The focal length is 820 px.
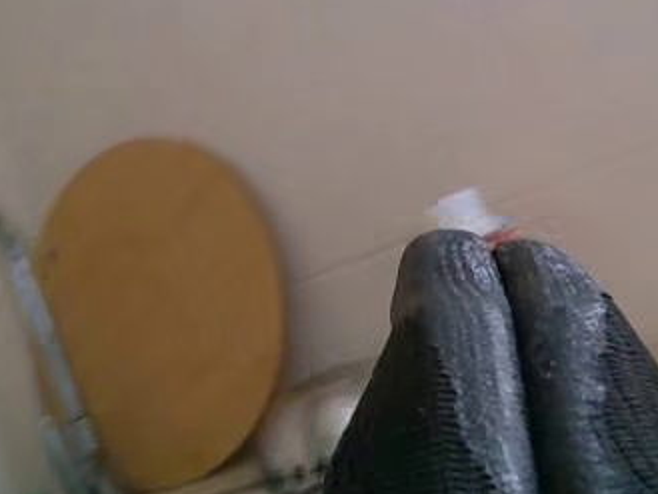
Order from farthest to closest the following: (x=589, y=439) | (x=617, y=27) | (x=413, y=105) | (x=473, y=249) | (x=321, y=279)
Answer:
(x=321, y=279), (x=413, y=105), (x=617, y=27), (x=473, y=249), (x=589, y=439)

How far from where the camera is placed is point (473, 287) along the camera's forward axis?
0.248 feet

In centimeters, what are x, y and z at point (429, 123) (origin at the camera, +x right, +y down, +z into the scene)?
(6.9, -8.6, 55.8)

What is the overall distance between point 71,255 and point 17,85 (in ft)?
0.659

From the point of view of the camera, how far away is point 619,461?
0.061 meters

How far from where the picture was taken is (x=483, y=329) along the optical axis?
7.0cm

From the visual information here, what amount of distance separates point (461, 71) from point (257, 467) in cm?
32.1

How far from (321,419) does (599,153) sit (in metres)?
0.245

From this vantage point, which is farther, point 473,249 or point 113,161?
point 113,161

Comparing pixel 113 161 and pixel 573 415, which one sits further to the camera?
pixel 113 161

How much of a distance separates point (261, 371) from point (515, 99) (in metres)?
0.279

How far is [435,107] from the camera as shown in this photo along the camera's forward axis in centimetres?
55.3

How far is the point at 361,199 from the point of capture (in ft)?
1.979

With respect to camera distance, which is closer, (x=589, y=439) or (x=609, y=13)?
(x=589, y=439)

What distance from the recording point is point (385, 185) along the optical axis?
1.933 ft

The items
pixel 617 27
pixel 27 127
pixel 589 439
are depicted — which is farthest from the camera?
pixel 27 127

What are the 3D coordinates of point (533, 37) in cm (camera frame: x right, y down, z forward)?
(13.0, -13.4, 50.1)

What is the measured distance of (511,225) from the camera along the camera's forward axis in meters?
0.540

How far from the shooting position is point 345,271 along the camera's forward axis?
2.045ft

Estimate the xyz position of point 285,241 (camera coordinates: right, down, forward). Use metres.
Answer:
(-0.033, -0.005, 0.651)

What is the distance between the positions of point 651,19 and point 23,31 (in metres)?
0.617

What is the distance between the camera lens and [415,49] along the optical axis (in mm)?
552
